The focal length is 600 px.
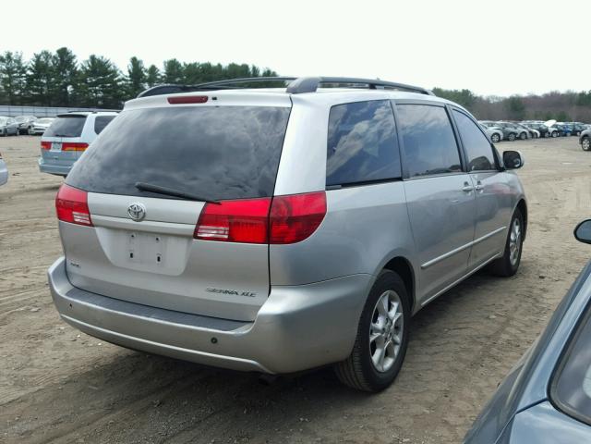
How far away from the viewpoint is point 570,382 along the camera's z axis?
5.05 ft

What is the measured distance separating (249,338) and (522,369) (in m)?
1.51

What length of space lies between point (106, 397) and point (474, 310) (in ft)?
10.5

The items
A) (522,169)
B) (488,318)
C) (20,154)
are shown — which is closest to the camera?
(488,318)

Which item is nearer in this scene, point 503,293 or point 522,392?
point 522,392

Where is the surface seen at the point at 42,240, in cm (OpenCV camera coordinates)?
(-354, 25, 841)

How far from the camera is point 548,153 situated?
34.3 metres

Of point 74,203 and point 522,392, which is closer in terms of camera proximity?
point 522,392

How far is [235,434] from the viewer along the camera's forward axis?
3.33m

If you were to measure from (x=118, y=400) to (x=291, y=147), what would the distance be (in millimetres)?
1925

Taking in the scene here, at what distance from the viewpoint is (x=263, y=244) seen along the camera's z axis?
299cm

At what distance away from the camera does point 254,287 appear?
3027 mm

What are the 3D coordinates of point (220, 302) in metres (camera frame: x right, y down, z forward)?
(-0.39, 0.41, 3.09)

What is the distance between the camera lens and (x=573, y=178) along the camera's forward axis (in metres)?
18.8

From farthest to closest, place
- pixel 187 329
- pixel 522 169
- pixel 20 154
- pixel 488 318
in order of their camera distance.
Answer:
pixel 20 154 → pixel 522 169 → pixel 488 318 → pixel 187 329

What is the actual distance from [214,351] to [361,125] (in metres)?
1.63

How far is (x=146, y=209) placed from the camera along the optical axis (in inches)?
126

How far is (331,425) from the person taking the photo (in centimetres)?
341

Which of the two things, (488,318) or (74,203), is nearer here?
(74,203)

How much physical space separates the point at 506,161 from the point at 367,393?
329 centimetres

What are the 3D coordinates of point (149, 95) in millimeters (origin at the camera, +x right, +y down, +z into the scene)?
(-955, -822, 3936)

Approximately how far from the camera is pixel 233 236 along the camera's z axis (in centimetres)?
302

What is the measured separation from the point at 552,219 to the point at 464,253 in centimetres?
645
